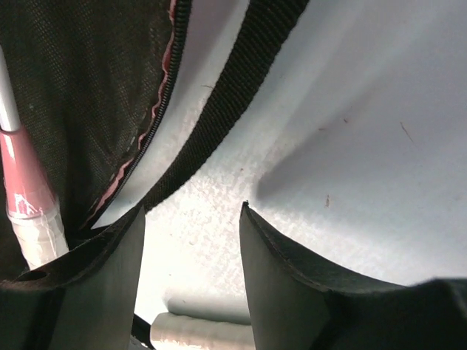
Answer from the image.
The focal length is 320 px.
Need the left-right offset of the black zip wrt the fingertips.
0.2 cm left
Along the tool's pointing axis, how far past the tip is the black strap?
About 2.5 cm
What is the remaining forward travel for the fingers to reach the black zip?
About 3.8 cm
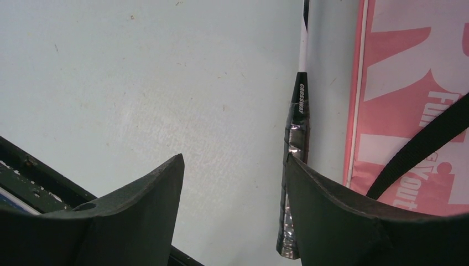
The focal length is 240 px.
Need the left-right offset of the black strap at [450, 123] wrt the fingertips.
16.8 cm right
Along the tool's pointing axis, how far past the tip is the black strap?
About 4.0 cm
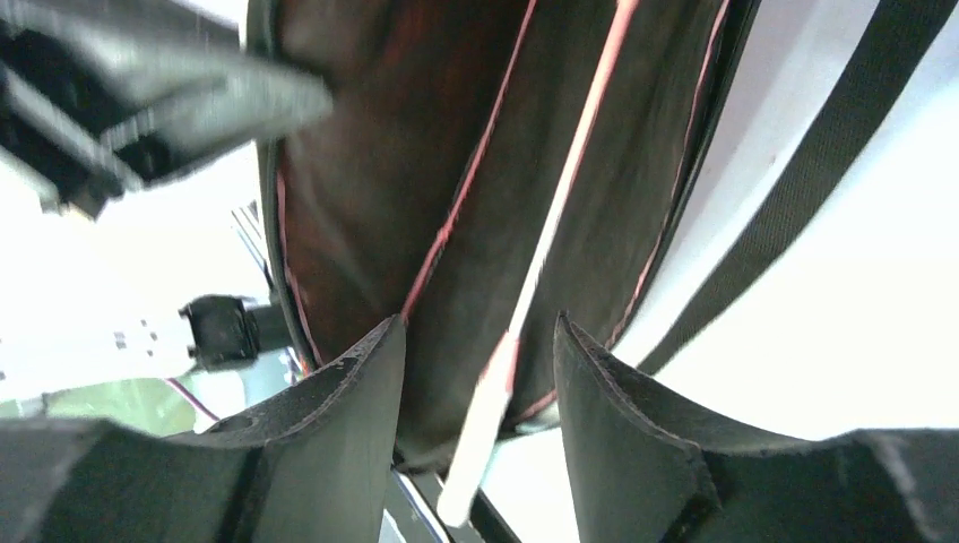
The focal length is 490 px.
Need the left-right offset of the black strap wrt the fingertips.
15.6 cm right
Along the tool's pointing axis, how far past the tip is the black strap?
About 10.0 cm
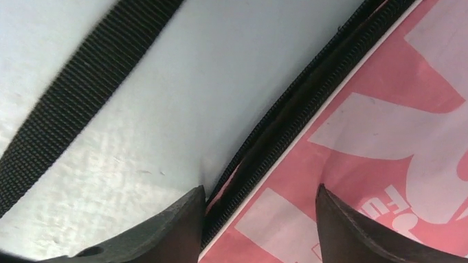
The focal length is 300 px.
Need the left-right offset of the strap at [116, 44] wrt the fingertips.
5.4 cm left
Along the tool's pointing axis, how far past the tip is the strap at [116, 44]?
About 2.4 cm
